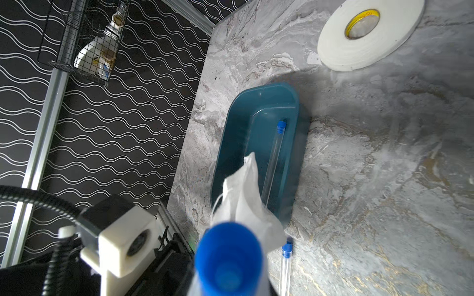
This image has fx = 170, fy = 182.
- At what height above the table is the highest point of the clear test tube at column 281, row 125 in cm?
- 1.5 centimeters
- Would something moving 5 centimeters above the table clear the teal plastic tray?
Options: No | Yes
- No
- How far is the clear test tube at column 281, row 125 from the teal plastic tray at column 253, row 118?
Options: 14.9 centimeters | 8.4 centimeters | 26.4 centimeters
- 8.4 centimeters
